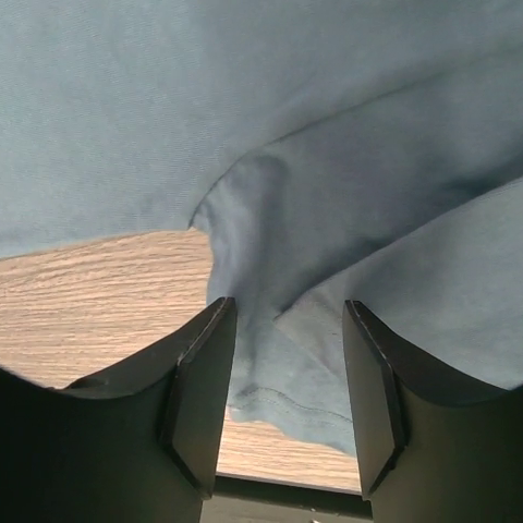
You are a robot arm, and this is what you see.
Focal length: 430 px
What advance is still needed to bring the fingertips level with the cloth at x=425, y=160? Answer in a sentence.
In the gripper's forward direction, the gap from the tips to the cloth measures 0.9 in.
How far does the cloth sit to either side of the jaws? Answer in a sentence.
The lateral move that lines the hand up with the cloth is 1.6 in to the right.
